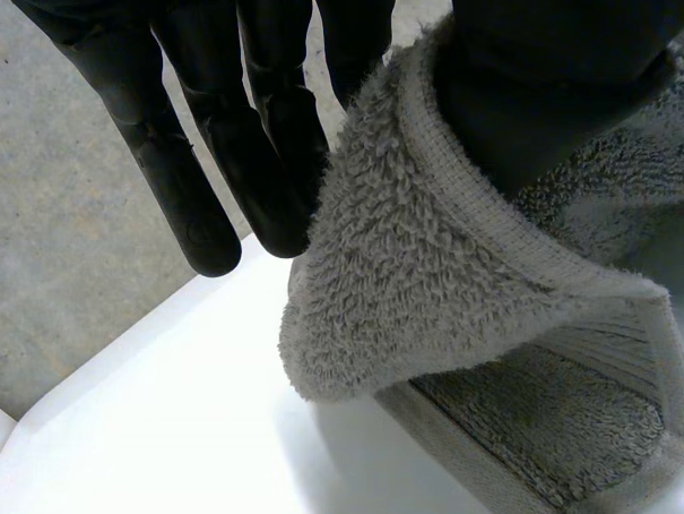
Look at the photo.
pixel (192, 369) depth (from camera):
39 cm.
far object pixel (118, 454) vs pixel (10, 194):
Pixel (10, 194).
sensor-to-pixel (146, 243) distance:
67 cm.
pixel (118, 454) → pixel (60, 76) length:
51 cm.
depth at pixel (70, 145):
61 cm.
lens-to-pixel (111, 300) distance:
66 cm.
